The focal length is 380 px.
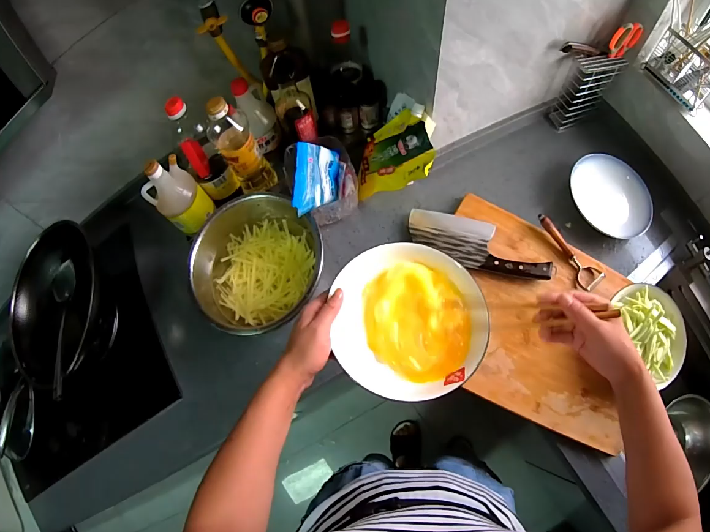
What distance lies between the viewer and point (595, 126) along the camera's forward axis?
0.726 meters

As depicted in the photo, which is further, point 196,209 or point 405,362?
point 196,209

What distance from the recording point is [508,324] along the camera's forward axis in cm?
59.5

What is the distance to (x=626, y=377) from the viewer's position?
32.3 centimetres

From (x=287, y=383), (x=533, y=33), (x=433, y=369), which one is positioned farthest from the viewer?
(x=533, y=33)

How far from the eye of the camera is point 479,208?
26.06 inches

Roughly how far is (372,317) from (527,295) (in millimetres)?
305

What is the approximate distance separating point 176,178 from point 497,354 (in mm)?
625

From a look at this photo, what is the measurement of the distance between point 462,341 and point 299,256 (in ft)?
1.051

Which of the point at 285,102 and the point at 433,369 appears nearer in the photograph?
the point at 433,369

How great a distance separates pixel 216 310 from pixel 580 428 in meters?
0.656

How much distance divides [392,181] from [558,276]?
34.7cm

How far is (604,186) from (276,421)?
2.361ft

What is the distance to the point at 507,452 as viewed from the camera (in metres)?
1.135

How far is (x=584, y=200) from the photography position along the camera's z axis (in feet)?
2.079

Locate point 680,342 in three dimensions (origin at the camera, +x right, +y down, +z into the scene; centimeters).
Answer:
(59.8, 14.7, 49.9)

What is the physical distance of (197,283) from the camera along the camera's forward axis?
1.969 feet

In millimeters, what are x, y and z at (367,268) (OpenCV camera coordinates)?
(16, 3, 490)

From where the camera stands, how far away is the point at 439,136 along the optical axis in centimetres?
66.0

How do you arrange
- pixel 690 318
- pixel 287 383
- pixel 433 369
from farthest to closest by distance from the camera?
pixel 690 318 > pixel 433 369 > pixel 287 383

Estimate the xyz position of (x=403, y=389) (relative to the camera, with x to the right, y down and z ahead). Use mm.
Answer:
(55, 146, 428)

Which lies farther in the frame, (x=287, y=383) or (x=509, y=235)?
(x=509, y=235)

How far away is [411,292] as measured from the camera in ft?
1.575
